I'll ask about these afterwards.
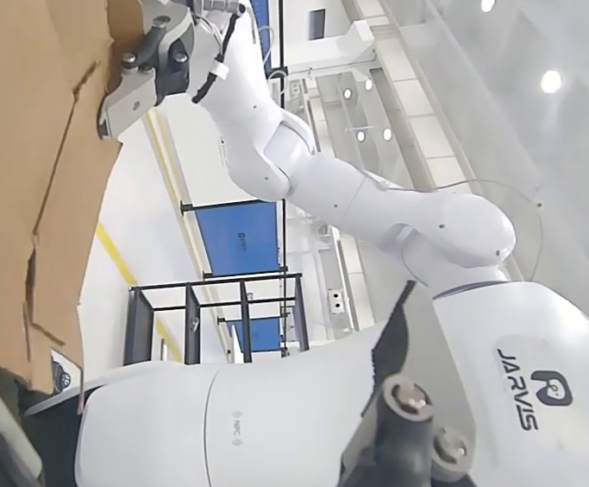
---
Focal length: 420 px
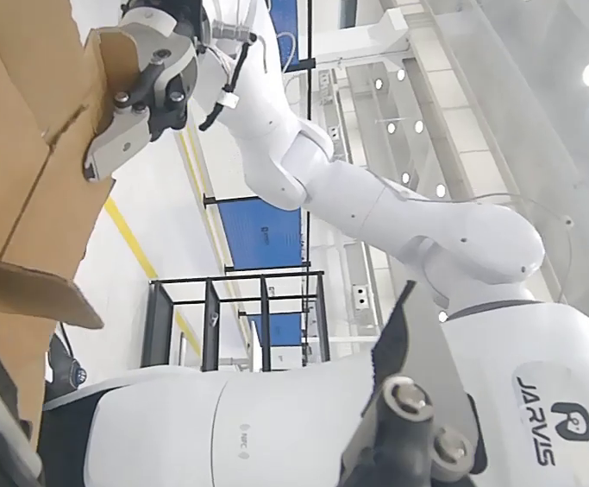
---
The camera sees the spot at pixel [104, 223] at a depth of 1.9 metres.
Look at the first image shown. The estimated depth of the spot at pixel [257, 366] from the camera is 0.5 metres.
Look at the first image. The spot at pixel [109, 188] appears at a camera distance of 2.3 metres.
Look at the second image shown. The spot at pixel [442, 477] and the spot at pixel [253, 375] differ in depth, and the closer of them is the spot at pixel [442, 477].
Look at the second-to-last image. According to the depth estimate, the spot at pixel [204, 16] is 0.3 metres from the camera.
